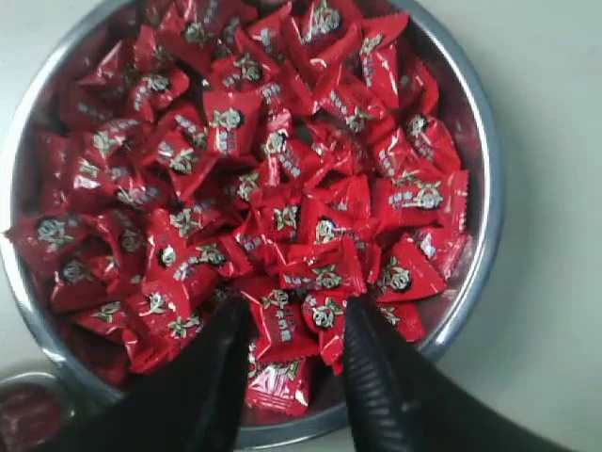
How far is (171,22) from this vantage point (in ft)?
0.806

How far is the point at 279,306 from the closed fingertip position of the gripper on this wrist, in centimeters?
10.5

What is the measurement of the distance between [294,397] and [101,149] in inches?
5.85

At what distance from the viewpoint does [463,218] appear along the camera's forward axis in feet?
0.673

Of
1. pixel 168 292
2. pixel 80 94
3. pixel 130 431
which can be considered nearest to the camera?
pixel 130 431

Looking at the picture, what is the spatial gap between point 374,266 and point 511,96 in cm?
12.0

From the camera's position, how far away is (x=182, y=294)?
0.212 m

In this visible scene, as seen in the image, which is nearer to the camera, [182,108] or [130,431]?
[130,431]

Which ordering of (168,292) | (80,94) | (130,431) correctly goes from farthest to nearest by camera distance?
(80,94) > (168,292) > (130,431)

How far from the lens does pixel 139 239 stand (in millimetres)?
239

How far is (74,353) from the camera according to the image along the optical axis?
0.696ft

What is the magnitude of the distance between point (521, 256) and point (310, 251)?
0.106 m

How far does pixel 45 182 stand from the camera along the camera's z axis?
241 mm

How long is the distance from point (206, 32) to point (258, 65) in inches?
1.21

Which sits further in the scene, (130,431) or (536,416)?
(536,416)

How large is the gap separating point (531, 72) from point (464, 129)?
0.065 meters

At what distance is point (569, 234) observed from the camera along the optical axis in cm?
23.0

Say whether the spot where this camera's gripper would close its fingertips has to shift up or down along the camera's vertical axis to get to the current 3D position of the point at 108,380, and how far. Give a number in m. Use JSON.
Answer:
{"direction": "down", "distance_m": 0.046}

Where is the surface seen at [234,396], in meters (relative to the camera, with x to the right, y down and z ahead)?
(-0.013, 0.039, 0.096)

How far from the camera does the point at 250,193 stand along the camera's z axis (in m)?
0.231

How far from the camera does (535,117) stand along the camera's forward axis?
24.2 cm

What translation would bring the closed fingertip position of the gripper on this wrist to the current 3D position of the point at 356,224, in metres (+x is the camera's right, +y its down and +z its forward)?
(0.027, -0.023, 0.097)

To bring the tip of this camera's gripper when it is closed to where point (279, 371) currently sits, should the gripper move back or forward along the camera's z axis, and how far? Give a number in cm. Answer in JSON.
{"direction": "forward", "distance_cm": 9.1}

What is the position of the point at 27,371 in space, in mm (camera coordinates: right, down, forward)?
(-145, 88, 249)

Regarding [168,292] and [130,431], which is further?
[168,292]

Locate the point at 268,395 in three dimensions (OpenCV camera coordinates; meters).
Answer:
(-0.014, 0.083, 0.205)

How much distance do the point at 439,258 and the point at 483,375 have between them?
6.3 cm
